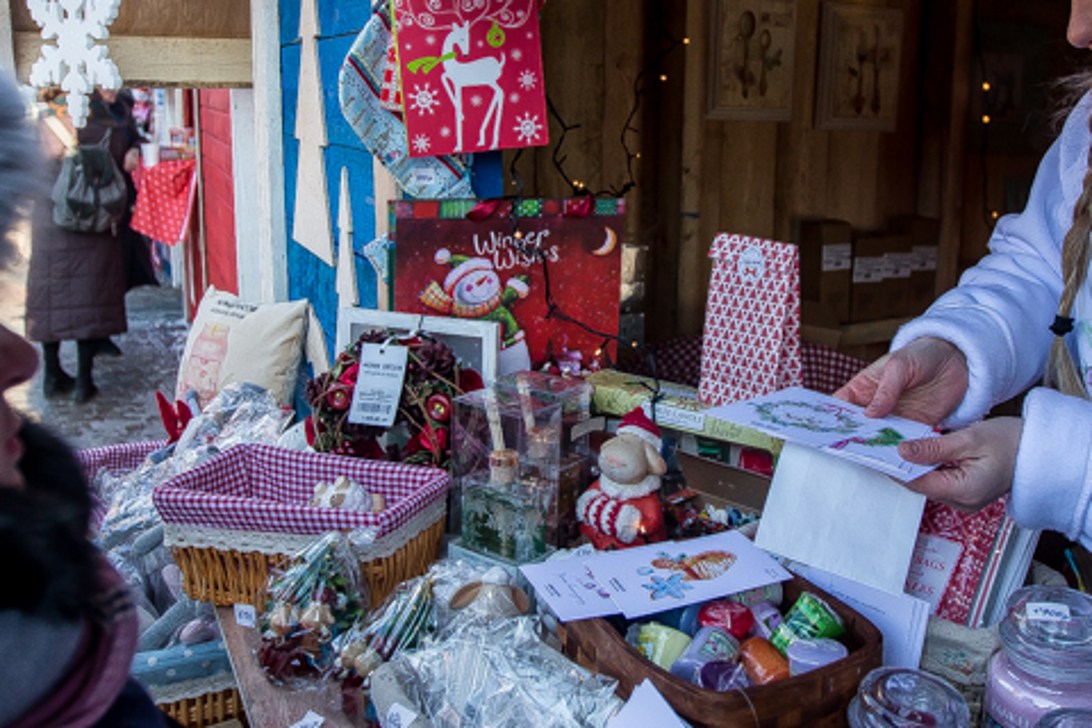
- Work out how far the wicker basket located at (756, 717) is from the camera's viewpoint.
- Roughly 79.9 cm from the viewpoint.
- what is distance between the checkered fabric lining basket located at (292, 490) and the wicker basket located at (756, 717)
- My estimate is 69.2 cm.
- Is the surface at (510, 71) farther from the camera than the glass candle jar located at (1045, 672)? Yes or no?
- Yes
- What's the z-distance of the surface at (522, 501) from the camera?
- Roughly 123.3 cm from the viewpoint.
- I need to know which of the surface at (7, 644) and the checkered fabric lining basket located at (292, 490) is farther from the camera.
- The checkered fabric lining basket located at (292, 490) is deeper.
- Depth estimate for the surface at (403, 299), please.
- Roughly 144.6 cm from the viewpoint.
